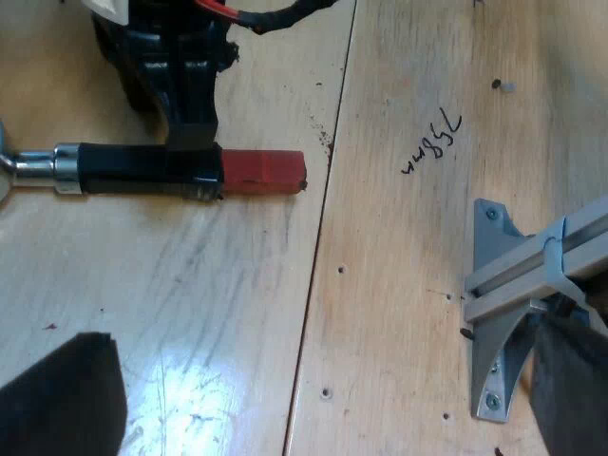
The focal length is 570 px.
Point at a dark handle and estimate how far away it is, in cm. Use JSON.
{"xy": [108, 168], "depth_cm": 29.7}
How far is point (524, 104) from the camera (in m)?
0.43
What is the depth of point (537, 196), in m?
0.40
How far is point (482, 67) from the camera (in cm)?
43.5
